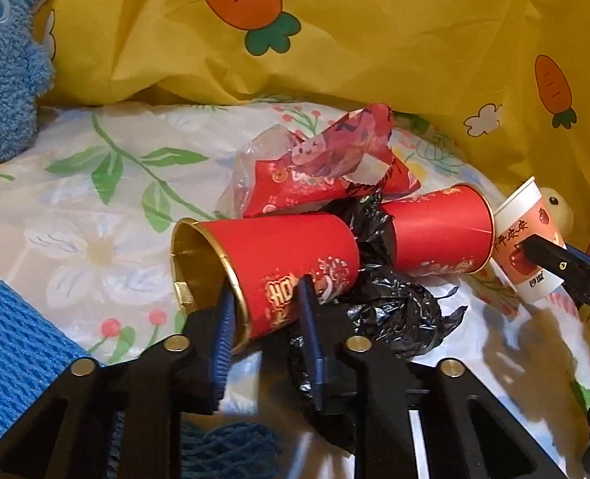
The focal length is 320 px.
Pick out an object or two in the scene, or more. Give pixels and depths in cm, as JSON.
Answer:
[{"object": "yellow carrot curtain", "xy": [375, 12], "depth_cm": 24.8}, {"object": "floral sheet", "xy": [67, 201], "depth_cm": 17.5}]

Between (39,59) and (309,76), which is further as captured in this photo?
(309,76)

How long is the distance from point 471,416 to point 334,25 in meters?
0.346

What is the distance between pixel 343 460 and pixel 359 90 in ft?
1.153

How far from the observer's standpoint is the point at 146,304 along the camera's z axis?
0.153m

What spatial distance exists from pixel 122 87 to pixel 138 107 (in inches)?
1.34

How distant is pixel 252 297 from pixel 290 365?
0.051m

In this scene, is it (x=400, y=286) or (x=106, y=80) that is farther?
(x=106, y=80)

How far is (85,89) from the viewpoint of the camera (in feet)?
0.730

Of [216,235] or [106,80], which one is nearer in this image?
[216,235]

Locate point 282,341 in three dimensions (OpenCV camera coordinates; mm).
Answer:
(-6, 55, 163)

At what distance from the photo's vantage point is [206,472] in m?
0.091

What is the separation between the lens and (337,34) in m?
0.280

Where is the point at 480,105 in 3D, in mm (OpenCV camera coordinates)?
(241, -162, 317)

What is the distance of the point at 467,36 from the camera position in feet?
0.798

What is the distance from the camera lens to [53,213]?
165 mm

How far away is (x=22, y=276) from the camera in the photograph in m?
0.131

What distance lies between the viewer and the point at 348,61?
0.298 meters
